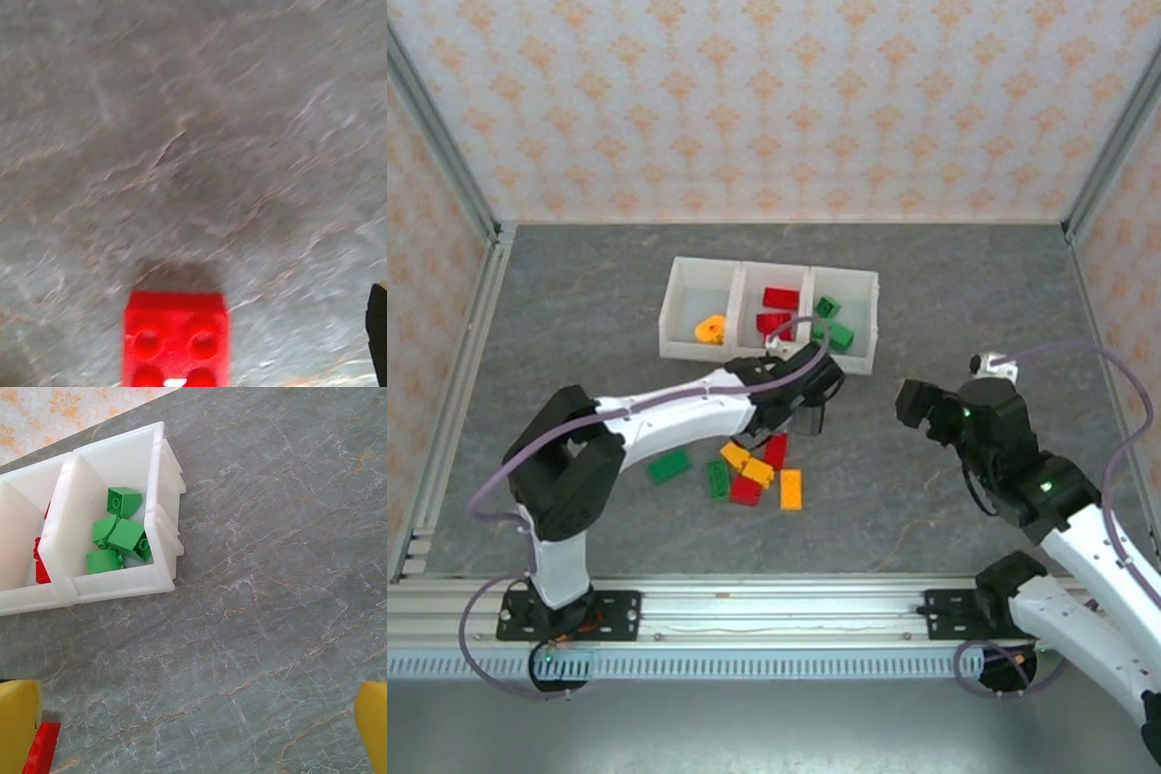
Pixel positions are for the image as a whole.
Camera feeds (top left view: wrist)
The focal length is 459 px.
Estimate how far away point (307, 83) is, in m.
0.155
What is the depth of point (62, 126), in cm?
15.6
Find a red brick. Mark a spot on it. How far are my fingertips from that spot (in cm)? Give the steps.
Where the fingertips would meet: at (176, 307), depth: about 9.4 cm
Red brick: at (175, 352), depth: about 13.3 cm
Forward = object depth - fingertip depth = 13.3 - 9.4 = 3.9 cm
Right of the fingertips: about 0.0 cm
Down from the fingertips: about 2.8 cm
Distance = sqrt(forward^2 + right^2 + down^2) = sqrt(3.9^2 + 0.0^2 + 2.8^2) = 4.8 cm
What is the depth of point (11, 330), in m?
0.154
